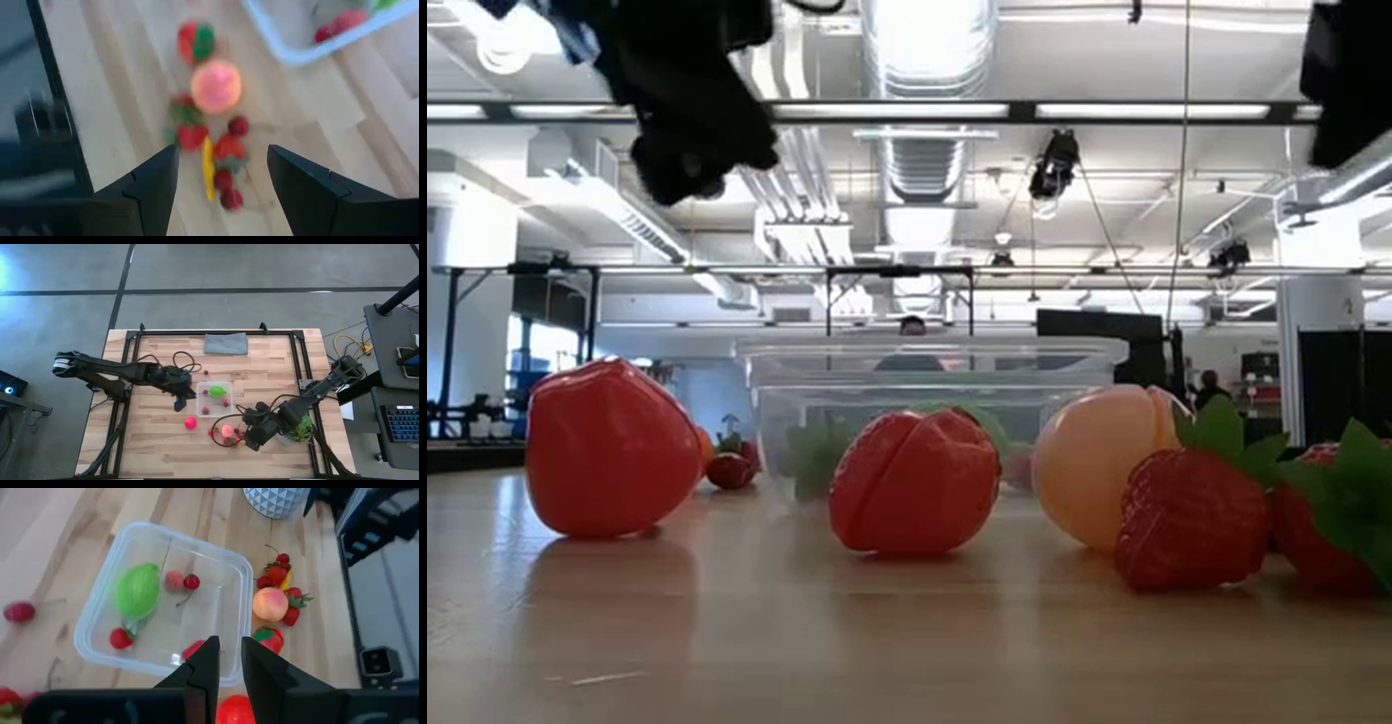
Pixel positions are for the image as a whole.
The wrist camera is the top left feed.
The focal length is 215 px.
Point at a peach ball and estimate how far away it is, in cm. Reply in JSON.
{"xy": [216, 85], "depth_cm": 20.4}
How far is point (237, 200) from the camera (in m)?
0.215
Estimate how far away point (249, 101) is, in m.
0.239
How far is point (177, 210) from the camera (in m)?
0.241
